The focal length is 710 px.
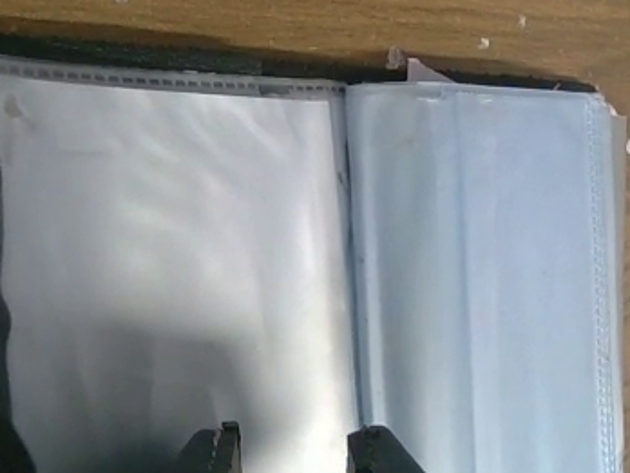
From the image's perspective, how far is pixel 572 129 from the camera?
0.464ft

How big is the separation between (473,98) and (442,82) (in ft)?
0.03

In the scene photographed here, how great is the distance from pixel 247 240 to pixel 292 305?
0.01 meters

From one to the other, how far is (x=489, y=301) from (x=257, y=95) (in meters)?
0.06

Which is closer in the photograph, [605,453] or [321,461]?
[321,461]

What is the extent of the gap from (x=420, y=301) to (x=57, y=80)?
0.07m

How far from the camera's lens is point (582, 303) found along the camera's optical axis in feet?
0.47

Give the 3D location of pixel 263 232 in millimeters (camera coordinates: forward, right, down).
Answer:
(102, -7, -1)

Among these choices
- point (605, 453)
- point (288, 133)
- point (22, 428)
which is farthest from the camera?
point (605, 453)

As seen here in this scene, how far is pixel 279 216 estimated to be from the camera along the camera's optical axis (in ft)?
0.34

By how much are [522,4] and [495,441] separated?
0.09 meters

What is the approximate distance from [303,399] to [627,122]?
124mm

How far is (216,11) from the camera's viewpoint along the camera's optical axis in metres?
0.10

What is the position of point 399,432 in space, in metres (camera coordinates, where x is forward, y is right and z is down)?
(0.118, 0.014, 0.032)

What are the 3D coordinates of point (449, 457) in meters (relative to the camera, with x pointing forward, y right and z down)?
(0.121, 0.023, 0.037)

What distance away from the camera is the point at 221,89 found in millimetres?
97

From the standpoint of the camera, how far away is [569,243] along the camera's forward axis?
5.56 inches

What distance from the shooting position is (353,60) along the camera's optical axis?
120mm

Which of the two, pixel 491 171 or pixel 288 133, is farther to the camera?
pixel 491 171

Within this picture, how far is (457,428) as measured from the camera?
12.2 cm

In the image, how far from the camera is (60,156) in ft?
0.27

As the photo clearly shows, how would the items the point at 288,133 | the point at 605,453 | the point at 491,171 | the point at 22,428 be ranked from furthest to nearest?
the point at 605,453 > the point at 491,171 > the point at 288,133 > the point at 22,428

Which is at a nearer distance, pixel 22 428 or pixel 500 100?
pixel 22 428
